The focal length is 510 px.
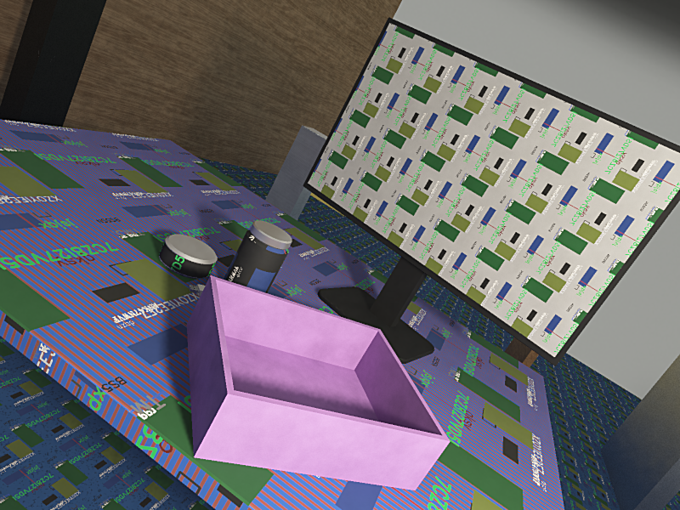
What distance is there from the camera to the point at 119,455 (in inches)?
54.03

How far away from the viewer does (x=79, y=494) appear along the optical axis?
122.0 centimetres

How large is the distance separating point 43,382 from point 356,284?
98.2cm

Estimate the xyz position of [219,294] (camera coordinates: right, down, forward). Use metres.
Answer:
(-0.155, 0.051, 0.659)

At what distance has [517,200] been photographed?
858 millimetres

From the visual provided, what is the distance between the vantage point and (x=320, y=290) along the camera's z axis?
3.229 ft

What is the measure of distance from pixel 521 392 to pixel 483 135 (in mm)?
536

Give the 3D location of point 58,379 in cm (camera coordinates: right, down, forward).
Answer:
(-28.5, 12.6, 51.7)

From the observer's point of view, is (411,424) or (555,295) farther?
(555,295)

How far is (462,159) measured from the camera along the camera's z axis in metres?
0.91

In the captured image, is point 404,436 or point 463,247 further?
point 463,247

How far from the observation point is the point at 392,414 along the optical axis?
26.38 inches

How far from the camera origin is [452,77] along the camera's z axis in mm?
921

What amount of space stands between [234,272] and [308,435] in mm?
350

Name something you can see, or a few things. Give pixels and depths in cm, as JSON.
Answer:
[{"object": "jar", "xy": [259, 257], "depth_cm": 77.8}, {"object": "bin", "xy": [308, 375], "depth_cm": 70.3}, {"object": "can", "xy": [188, 256], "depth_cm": 77.3}, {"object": "monitor", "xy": [488, 192], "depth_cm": 88.4}]

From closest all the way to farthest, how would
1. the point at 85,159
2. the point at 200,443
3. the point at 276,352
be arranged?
the point at 200,443
the point at 276,352
the point at 85,159

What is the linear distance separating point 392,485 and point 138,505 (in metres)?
0.95

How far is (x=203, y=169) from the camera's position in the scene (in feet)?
4.48
